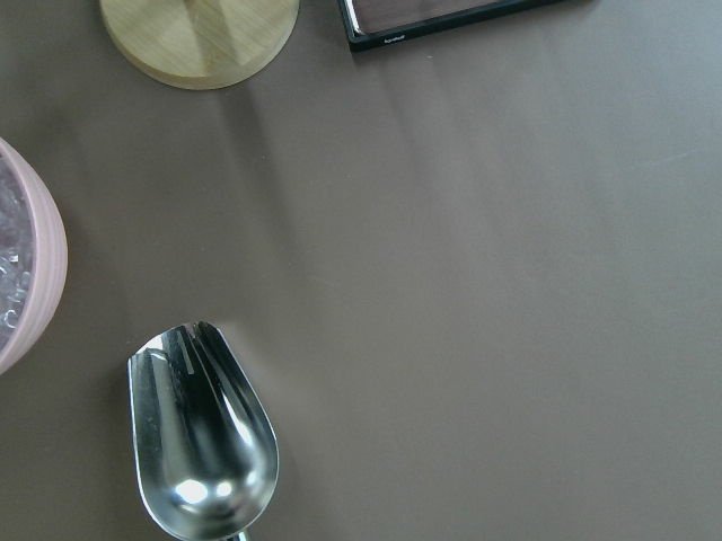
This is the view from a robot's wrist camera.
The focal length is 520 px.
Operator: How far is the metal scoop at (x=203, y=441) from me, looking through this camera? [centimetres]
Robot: 36.3cm
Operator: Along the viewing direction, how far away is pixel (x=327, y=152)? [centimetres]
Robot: 39.5cm
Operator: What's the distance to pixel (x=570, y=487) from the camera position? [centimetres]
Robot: 38.8cm
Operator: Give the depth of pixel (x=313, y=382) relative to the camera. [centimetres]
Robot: 39.0cm
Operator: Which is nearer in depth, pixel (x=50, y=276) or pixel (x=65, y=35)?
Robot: pixel (x=50, y=276)
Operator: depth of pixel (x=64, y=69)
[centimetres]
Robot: 39.5cm
